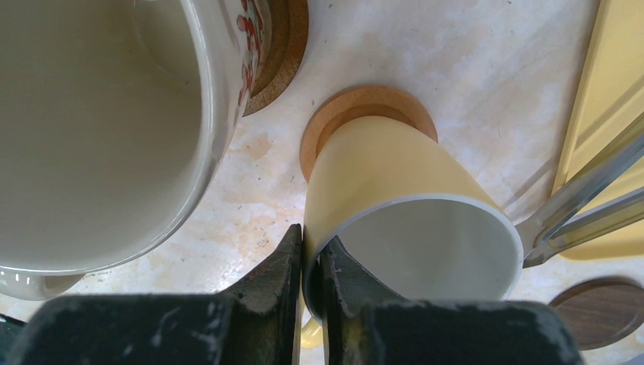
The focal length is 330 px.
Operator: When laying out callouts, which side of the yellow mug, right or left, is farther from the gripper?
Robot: right
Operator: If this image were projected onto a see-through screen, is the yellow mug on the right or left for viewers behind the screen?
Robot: left
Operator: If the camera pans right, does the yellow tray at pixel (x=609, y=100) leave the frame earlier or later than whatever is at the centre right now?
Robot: later
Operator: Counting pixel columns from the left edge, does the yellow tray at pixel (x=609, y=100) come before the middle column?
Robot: no
